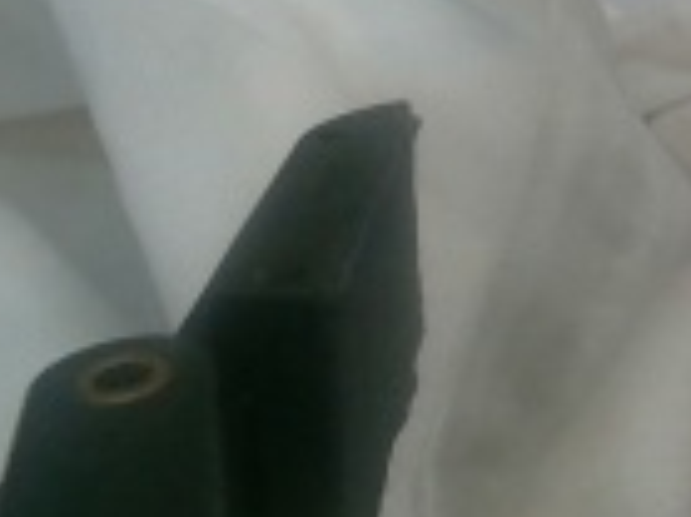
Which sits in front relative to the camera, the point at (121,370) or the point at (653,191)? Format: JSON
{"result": "point at (121,370)"}
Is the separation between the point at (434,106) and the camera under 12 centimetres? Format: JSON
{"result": false}
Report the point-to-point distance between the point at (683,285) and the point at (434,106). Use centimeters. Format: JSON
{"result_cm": 7.2}
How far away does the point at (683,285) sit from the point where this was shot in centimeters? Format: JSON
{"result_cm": 17.5}
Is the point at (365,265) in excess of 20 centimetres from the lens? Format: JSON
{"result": false}
